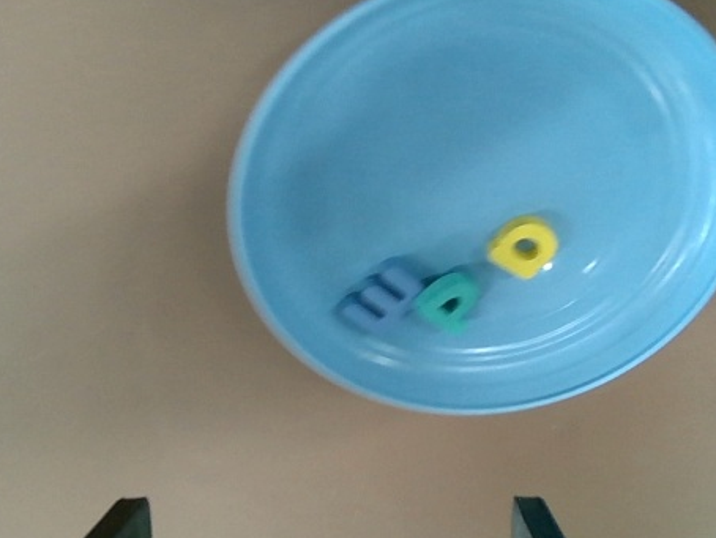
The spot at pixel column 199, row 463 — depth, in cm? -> 35.9
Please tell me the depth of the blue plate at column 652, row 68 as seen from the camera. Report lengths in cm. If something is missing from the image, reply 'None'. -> 21.0
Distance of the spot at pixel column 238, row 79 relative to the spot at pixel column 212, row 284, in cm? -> 9.8
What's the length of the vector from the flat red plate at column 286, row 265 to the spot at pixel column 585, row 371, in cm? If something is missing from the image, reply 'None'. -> None
